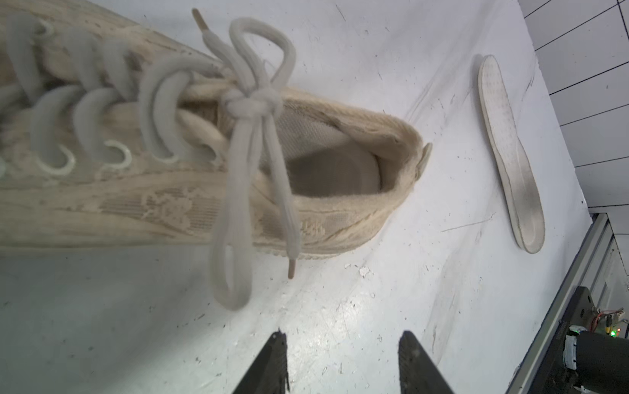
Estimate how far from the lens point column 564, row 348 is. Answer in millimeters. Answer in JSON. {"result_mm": 288}
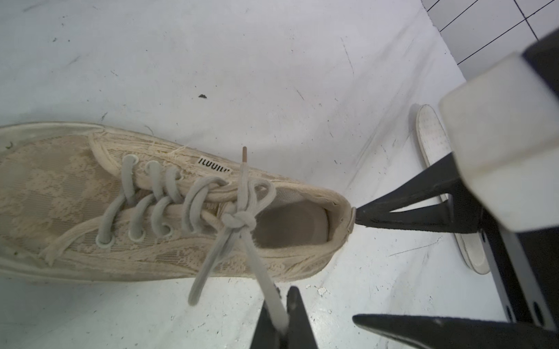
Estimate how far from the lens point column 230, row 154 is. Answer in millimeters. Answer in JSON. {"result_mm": 215}
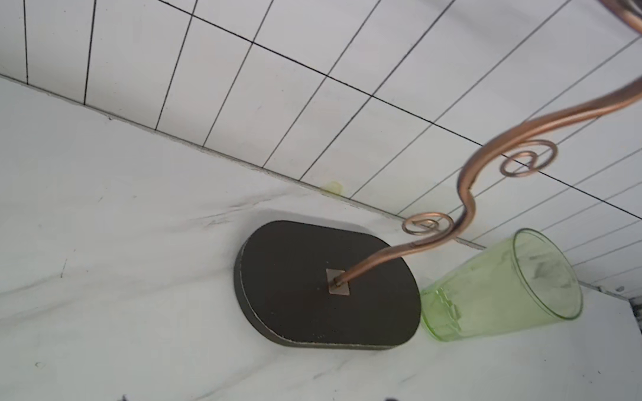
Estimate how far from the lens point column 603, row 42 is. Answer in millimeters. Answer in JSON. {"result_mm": 387}
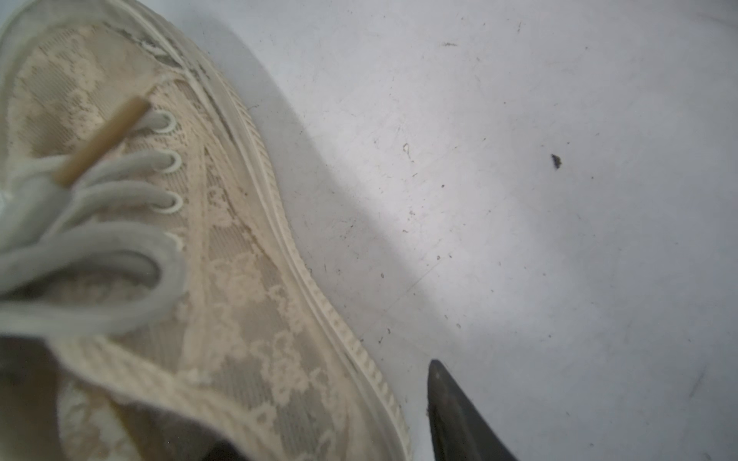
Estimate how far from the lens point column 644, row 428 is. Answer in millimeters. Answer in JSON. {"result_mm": 116}
